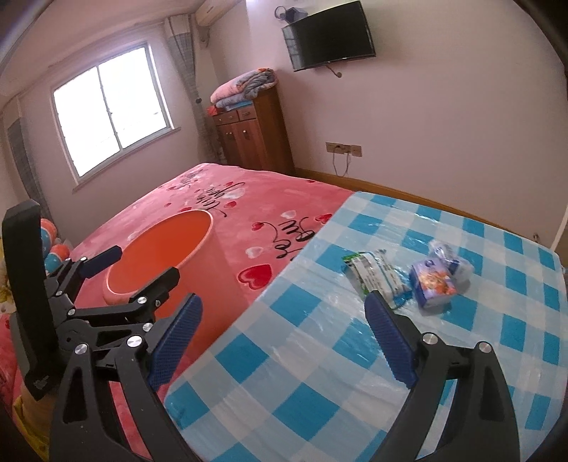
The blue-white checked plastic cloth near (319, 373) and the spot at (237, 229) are 22.8 inches apart.
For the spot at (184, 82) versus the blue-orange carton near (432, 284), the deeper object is the spot at (184, 82).
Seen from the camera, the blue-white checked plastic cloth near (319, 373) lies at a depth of 8.9 inches.
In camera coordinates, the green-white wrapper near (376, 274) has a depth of 11.5 inches.
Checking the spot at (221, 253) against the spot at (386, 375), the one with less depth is the spot at (386, 375).
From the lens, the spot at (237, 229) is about 28.8 inches away.
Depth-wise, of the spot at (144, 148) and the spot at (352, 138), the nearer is the spot at (352, 138).
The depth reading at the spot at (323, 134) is 67.2 inches.
